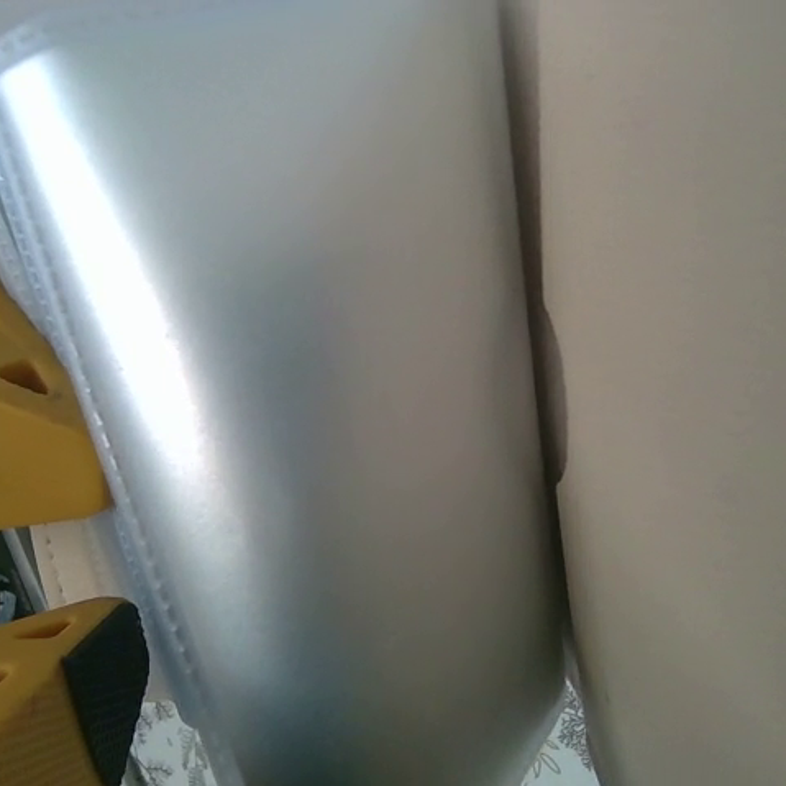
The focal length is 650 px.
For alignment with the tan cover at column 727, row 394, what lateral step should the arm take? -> right by 3.3 centimeters
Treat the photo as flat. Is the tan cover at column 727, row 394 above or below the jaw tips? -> above
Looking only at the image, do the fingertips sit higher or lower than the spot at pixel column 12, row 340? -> lower
